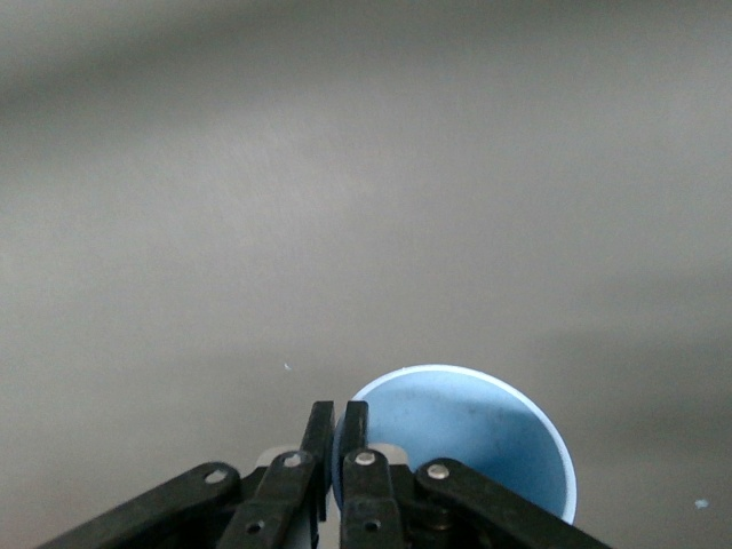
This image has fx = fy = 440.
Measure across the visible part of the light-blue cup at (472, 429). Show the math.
Real size ≈ 7.8 cm
Endpoints: (358, 391), (572, 463)
Size in the image = √((572 − 358)² + (463 − 391)²) = 226 px
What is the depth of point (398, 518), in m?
0.089
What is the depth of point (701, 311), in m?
0.378
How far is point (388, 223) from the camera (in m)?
0.433
